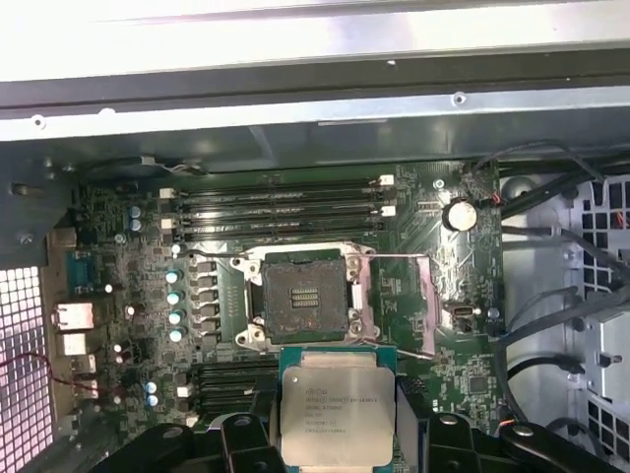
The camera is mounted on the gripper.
[request] is the camera less than 20in away from the dark square socket at pixel (303, 293)
[reply] yes
[request] How far does the camera sit from the green motherboard at pixel (129, 287) in inches?
[reply] approx. 11.0in
[request] Can you tell me whether the point at (77, 447) or the cpu at pixel (339, 404) is closer to the camera?
[reply] the cpu at pixel (339, 404)
